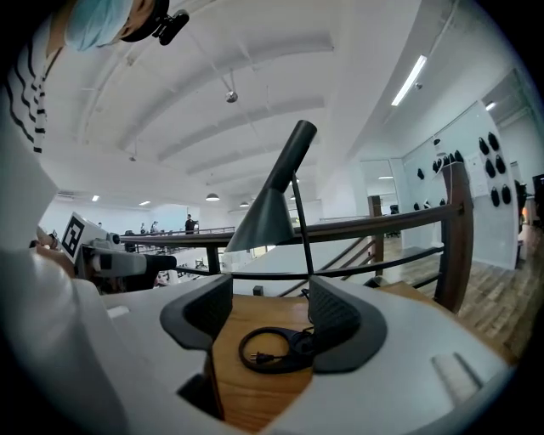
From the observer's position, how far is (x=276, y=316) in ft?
1.30

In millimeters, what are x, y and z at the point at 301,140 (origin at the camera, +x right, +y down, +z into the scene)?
(64, -151, 235)

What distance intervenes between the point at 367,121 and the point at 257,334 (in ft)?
7.59

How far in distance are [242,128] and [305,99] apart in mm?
1840

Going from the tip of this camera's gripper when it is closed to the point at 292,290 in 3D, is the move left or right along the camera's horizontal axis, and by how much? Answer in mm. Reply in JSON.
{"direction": "right", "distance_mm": 365}

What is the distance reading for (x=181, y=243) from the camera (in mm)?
724

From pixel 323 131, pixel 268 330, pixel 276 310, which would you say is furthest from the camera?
pixel 323 131

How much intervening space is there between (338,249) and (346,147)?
6.416 ft

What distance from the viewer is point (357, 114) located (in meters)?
1.40

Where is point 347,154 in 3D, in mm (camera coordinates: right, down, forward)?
(1551, -1228, 2215)

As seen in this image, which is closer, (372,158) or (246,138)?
(372,158)

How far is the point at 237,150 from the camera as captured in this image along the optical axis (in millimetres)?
4191

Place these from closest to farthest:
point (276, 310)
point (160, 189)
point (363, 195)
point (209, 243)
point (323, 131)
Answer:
point (276, 310) → point (209, 243) → point (363, 195) → point (323, 131) → point (160, 189)

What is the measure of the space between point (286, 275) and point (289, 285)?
60.16 inches

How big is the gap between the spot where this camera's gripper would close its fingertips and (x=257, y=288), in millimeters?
2217

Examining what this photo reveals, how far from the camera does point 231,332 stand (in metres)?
0.33

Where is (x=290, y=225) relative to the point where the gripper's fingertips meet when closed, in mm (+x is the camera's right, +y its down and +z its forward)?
(47, -33, 145)

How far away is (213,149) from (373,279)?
5.33 meters

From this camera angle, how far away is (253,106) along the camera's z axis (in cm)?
256.0

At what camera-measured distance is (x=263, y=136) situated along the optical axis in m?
3.61

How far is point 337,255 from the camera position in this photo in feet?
6.04

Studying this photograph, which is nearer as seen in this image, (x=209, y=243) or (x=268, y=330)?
(x=268, y=330)

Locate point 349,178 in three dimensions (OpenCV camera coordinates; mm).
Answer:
(1896, -869, 2713)

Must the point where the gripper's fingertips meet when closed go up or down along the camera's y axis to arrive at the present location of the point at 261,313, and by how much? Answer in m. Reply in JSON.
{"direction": "down", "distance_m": 0.321}

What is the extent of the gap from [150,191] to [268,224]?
6.14 m

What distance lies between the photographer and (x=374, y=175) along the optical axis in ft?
9.04

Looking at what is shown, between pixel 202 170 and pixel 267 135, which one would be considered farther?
pixel 202 170
